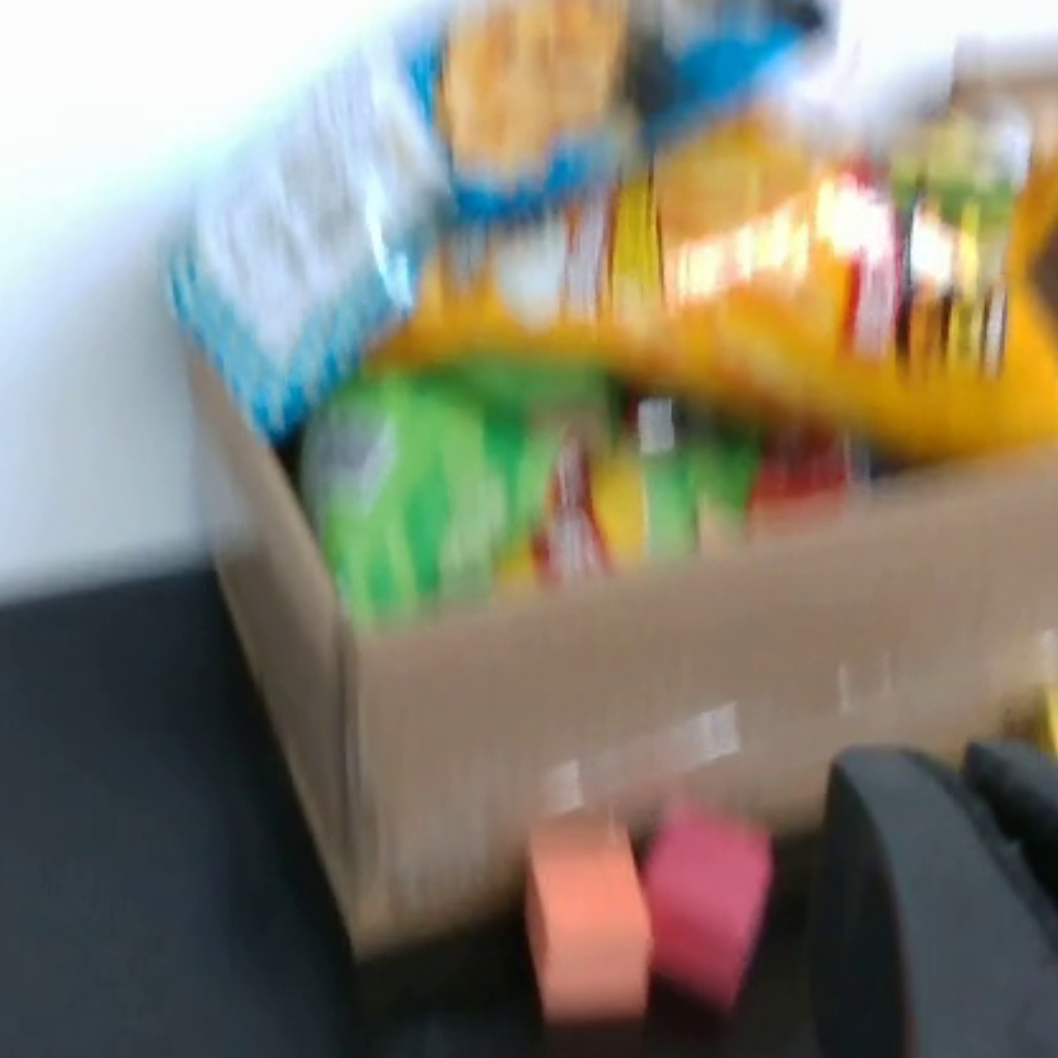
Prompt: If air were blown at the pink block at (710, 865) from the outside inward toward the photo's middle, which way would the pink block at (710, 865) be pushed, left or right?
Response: left

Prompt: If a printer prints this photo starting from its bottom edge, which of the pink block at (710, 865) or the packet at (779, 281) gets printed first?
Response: the pink block

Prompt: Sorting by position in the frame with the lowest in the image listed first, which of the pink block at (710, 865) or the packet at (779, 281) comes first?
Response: the pink block

